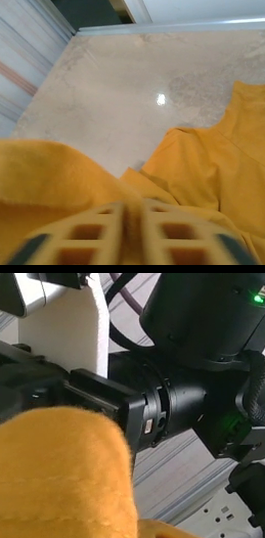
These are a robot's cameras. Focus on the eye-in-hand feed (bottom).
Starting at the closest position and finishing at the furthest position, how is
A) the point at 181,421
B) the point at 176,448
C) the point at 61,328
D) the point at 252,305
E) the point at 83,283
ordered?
the point at 83,283 < the point at 61,328 < the point at 252,305 < the point at 181,421 < the point at 176,448

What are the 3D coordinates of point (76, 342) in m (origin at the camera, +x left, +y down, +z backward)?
(0.022, -0.025, -0.158)

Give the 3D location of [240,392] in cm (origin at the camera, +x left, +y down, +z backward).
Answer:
(-6.3, -0.8, -23.3)

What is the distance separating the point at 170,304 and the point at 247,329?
0.138ft

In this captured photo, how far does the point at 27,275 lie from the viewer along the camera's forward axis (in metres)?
0.134

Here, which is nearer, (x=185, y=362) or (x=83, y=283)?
(x=83, y=283)

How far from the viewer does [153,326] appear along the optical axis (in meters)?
0.215

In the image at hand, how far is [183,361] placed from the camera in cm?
21.2

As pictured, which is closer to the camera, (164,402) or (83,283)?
(83,283)

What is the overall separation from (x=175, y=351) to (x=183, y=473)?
654 millimetres

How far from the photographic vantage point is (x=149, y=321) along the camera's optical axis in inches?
8.56

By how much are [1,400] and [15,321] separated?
1.780ft

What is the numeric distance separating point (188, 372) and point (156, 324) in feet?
0.103

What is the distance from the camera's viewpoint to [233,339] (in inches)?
8.05

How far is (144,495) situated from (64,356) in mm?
710

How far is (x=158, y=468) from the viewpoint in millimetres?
819

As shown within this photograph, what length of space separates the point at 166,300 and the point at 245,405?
0.078 metres

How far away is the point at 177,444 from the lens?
80.6cm

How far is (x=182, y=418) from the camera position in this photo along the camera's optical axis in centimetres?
22.5

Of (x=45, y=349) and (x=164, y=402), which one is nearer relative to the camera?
(x=45, y=349)

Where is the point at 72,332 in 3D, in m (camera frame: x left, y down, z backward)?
(0.024, -0.029, -0.157)

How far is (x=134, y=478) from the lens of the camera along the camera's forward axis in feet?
2.680

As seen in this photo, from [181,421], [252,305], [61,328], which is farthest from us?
[181,421]
